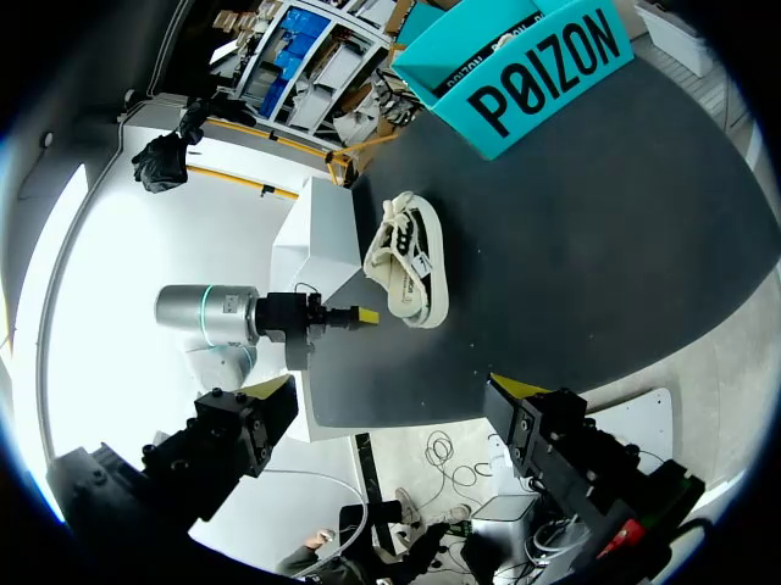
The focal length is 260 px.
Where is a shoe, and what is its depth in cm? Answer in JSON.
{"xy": [410, 262], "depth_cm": 39.2}
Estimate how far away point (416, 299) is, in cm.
41.6
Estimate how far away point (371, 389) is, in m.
0.54
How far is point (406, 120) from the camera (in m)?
1.61
